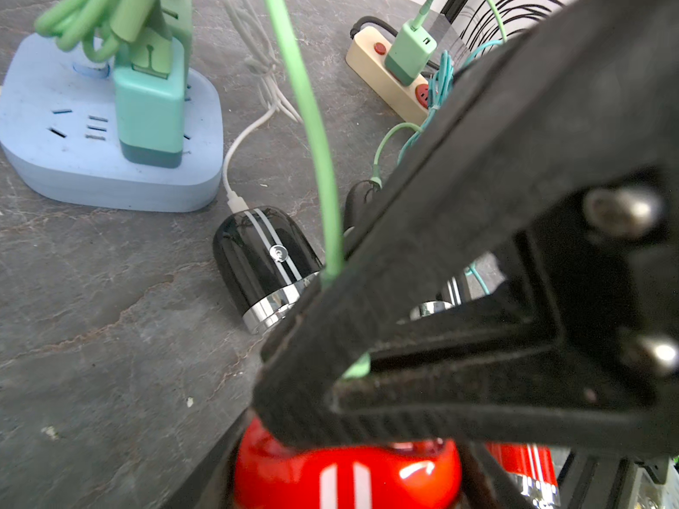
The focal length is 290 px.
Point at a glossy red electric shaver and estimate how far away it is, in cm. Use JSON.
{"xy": [342, 481], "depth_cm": 5.8}
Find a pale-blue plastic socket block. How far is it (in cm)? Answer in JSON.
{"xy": [50, 171], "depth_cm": 13.5}
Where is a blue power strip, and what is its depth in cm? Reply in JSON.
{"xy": [72, 144], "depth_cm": 14.1}
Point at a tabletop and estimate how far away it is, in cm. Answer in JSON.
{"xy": [72, 328], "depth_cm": 13.5}
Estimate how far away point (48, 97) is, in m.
0.146
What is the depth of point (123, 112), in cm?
12.9
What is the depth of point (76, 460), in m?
0.118
